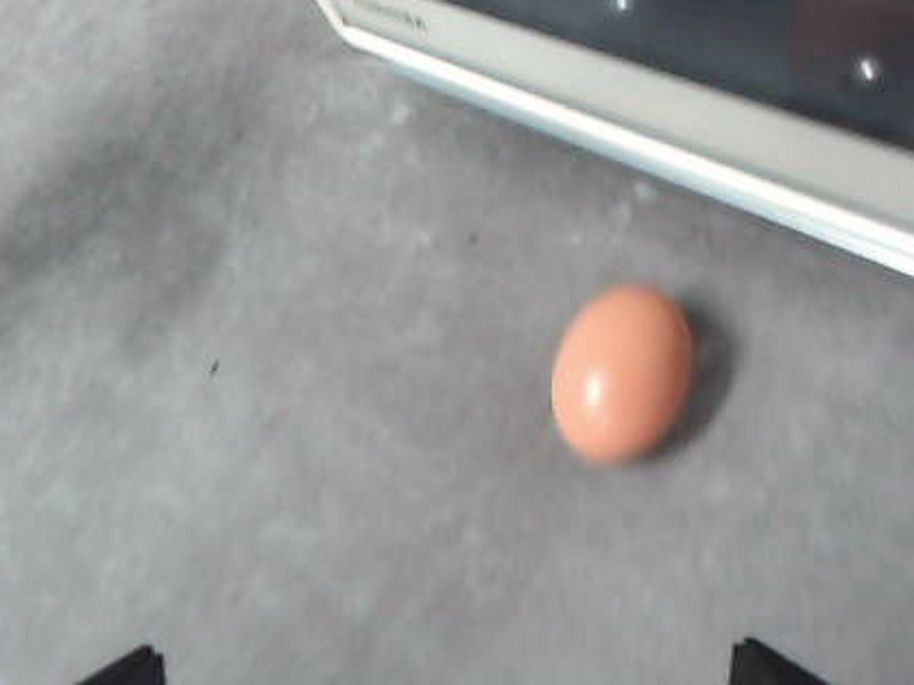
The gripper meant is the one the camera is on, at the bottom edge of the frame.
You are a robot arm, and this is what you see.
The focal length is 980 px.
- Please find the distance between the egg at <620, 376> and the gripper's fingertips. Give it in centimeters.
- ~19.6 centimeters.
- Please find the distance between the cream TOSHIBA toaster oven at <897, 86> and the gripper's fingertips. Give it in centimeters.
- ~20.5 centimeters.
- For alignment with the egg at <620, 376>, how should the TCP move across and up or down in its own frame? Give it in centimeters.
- 5.3 centimeters to the right and 2.1 centimeters down.
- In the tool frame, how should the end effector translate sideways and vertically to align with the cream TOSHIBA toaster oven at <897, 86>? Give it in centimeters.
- 11.2 centimeters to the right and 6.5 centimeters up.
